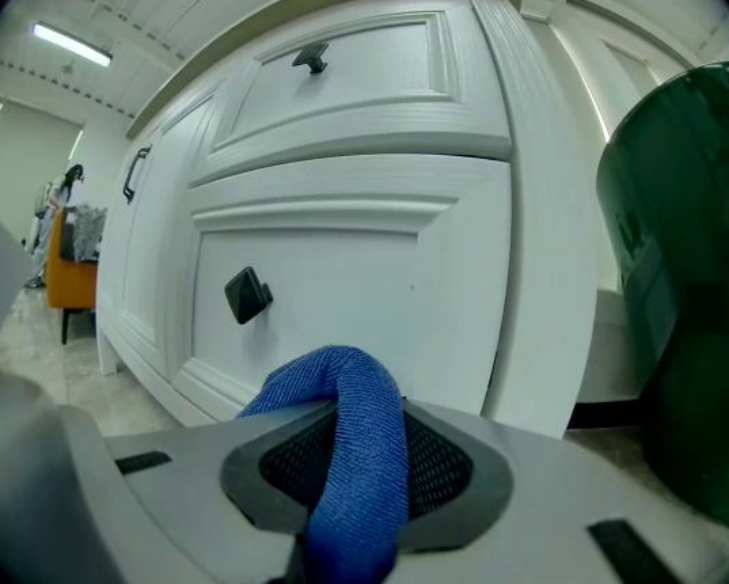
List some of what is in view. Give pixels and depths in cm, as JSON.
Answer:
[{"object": "cloth", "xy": [350, 446], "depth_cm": 7.5}, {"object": "knob", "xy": [249, 294], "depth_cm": 11.4}]

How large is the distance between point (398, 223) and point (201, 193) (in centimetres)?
18.6

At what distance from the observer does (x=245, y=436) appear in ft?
0.186

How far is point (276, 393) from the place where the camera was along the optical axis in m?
0.092

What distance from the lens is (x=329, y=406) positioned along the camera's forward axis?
3.55 inches

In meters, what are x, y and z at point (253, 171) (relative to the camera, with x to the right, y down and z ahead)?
(-0.085, -0.092, 0.133)

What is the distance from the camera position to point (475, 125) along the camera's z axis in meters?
0.089

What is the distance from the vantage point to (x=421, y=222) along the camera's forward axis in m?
0.099

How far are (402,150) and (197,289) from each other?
0.194 m

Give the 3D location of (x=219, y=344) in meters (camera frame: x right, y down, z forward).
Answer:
(-0.119, 0.042, 0.144)

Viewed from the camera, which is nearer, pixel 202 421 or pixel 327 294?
pixel 327 294

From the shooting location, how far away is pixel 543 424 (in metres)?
0.076

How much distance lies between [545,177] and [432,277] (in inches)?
3.36

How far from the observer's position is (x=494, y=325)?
0.290 ft

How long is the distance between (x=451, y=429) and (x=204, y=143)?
0.318 meters

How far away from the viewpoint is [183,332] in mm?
155

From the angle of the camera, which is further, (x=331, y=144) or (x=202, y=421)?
(x=202, y=421)
